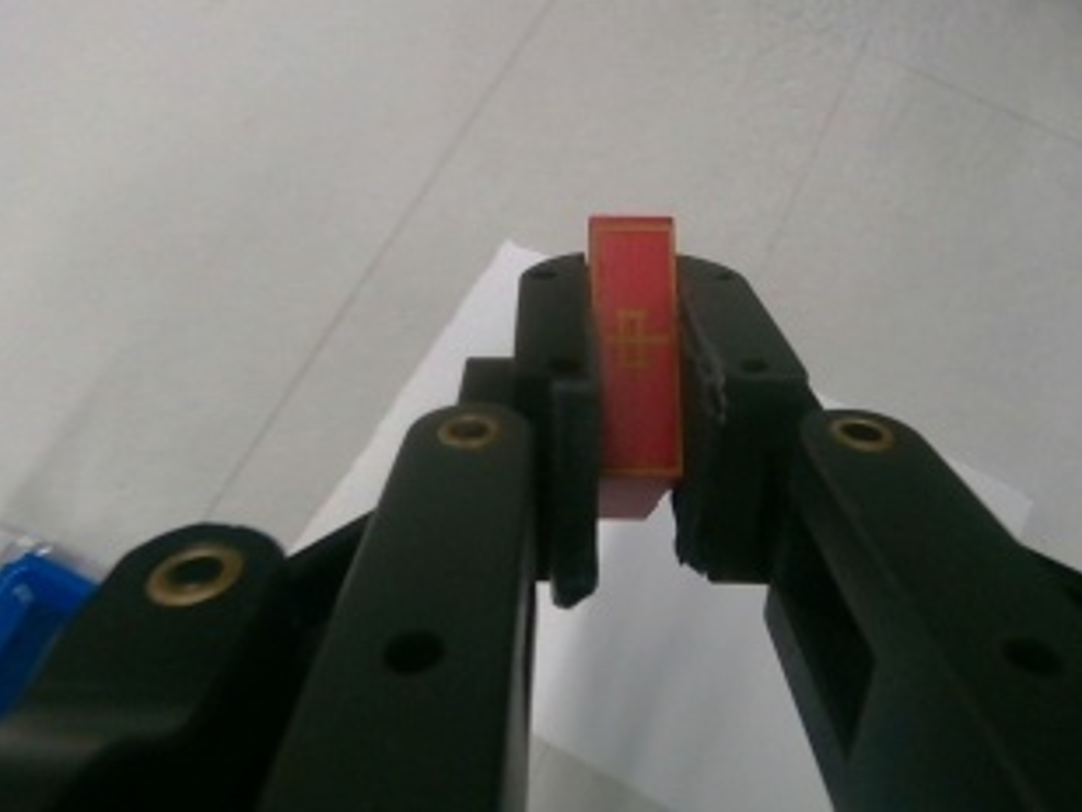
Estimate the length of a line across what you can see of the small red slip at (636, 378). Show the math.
Actual span ~ 4.3 cm
Edges: (630, 217), (643, 517)
Apparent span = sqrt((643 - 630)**2 + (517 - 217)**2) = 300 px
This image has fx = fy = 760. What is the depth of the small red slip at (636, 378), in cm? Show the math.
Depth = focal length * actual span / apparent span = 760 * 4.3 / 300 = 10.9 cm
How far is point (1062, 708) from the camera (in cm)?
4.9
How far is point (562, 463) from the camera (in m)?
0.087
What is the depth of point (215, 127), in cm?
20.9
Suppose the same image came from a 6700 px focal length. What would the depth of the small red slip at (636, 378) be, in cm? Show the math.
Depth = focal length * actual span / apparent span = 6700 * 4.3 / 300 = 96.0 cm
